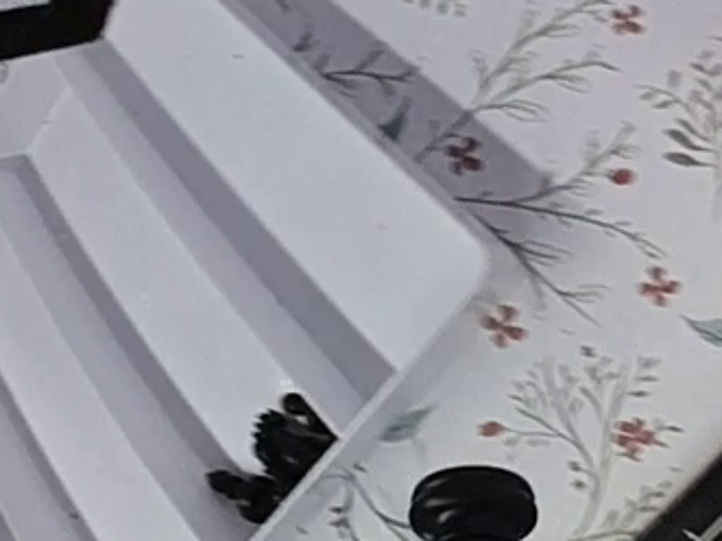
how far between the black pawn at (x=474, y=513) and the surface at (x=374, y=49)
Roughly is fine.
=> 224 millimeters.
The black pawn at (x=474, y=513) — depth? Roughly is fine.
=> 95 millimeters.
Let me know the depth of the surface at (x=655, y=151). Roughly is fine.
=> 228 millimeters.
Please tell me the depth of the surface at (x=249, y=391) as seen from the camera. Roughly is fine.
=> 301 millimeters.
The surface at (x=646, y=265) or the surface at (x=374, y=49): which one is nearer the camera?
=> The surface at (x=646, y=265).
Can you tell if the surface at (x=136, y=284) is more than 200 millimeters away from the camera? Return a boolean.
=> True
